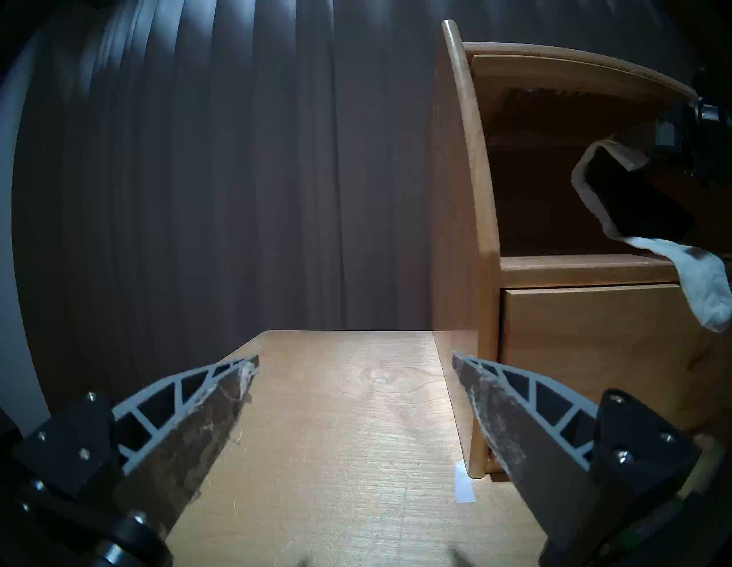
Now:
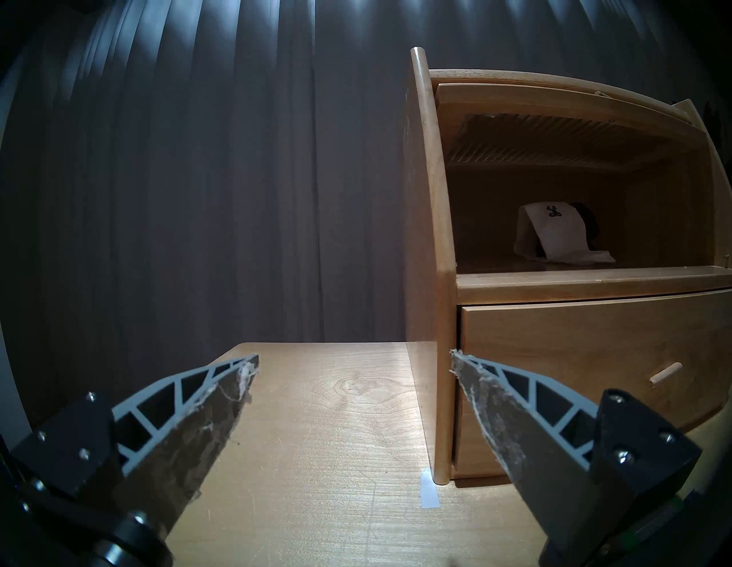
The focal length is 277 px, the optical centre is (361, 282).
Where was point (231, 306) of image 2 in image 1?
[255, 296]
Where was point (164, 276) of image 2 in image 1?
[189, 266]
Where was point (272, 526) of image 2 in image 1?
[300, 519]
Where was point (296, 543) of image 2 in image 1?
[326, 537]
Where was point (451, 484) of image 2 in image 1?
[486, 477]
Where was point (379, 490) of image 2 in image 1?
[411, 483]
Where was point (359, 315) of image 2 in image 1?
[382, 305]
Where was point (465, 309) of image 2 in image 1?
[509, 292]
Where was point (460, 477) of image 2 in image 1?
[496, 471]
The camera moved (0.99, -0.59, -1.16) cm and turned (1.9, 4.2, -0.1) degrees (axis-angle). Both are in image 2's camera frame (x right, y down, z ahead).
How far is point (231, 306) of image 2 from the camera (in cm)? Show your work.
Same point in image 1: (255, 296)
Lens distortion: small
Corrected for the turn = (255, 296) rotated by (-1.9, -4.2, 0.1) degrees = (231, 306)
Parallax in x = 231 - 231 = 0 px, too small to triangulate
Estimated depth ≈ 112.0 cm
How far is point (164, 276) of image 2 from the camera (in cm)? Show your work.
Same point in image 1: (189, 266)
Lens distortion: too large to triangulate
Estimated depth ≈ 112.9 cm
